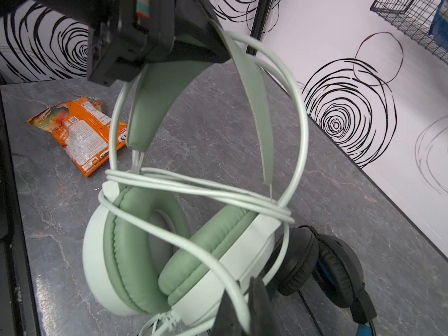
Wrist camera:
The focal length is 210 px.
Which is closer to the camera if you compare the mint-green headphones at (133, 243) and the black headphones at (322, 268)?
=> the mint-green headphones
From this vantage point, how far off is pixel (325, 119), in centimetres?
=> approximately 66.4 cm
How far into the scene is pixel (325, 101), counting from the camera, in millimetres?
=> approximately 648 mm
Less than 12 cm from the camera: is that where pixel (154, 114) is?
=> no
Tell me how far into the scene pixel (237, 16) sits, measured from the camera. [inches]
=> approximately 28.1 in
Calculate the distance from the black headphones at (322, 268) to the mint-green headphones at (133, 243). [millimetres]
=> approximately 305 mm
